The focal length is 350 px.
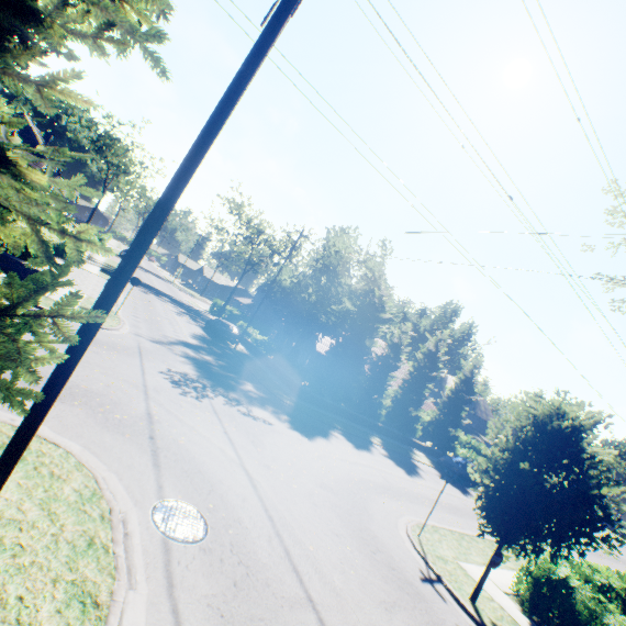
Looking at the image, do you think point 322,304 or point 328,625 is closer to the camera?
point 328,625

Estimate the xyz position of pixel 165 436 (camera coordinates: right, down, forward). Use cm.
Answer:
(-394, 332, 946)

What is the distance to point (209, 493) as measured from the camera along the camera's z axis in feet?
26.2

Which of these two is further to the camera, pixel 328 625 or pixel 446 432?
pixel 446 432

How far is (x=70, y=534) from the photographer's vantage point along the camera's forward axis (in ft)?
16.7

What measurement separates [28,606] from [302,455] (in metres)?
10.5

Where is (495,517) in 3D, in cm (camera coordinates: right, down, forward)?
(529, 593, 991)

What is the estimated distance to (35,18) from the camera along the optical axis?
2299 millimetres

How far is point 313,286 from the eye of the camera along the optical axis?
1303 inches

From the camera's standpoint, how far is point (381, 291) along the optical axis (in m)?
28.5

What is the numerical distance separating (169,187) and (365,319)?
23748mm

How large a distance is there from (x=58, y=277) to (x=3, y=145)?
3.23ft

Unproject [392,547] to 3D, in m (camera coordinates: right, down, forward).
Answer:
(2.37, 6.97, 10.25)

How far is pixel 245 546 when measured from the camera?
6941 millimetres

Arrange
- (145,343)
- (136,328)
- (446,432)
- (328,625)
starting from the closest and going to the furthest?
1. (328,625)
2. (145,343)
3. (136,328)
4. (446,432)

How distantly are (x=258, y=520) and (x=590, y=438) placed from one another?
9.58 metres

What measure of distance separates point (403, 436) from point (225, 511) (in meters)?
25.2

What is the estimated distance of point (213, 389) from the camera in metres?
16.0

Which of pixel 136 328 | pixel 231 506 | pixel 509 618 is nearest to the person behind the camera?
pixel 231 506

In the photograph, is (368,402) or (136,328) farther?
(368,402)

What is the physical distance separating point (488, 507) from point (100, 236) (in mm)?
62166

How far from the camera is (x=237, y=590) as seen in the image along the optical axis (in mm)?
5810

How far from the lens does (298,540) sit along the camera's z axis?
8.04 metres
